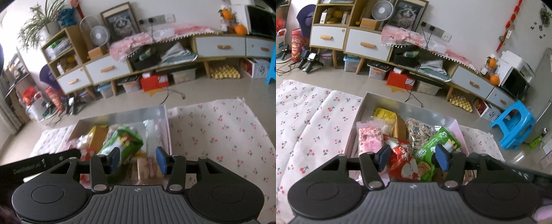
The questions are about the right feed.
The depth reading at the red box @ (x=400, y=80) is 102.9cm.
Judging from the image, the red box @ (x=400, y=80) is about 22.2cm long.
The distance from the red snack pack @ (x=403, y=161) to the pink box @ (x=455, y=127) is 21.6cm.
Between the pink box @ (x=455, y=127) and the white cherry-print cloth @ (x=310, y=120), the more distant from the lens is the pink box.
